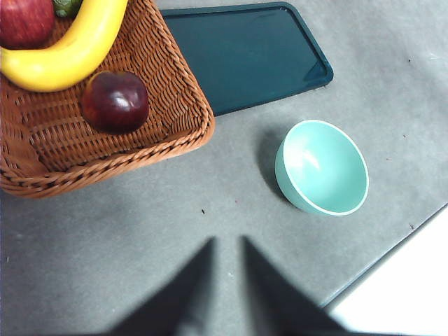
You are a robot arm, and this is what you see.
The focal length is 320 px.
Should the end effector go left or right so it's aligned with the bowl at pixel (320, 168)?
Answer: right
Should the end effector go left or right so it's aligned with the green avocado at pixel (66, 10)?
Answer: left
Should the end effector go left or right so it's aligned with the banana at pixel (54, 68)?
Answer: left
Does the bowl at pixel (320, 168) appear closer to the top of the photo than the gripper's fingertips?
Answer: yes
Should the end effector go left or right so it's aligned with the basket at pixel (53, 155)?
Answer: left
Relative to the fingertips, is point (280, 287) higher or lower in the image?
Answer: lower
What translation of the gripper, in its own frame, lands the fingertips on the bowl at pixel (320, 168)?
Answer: right 0.126 m, then down 0.083 m, then forward 0.308 m
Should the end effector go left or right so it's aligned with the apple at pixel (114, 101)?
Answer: left
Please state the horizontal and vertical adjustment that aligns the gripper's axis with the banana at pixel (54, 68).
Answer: left 0.161 m, then up 0.054 m
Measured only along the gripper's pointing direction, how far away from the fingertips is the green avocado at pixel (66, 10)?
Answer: ~0.266 m
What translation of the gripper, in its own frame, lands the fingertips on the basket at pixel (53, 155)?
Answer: left 0.168 m, then down 0.024 m, then forward 0.184 m
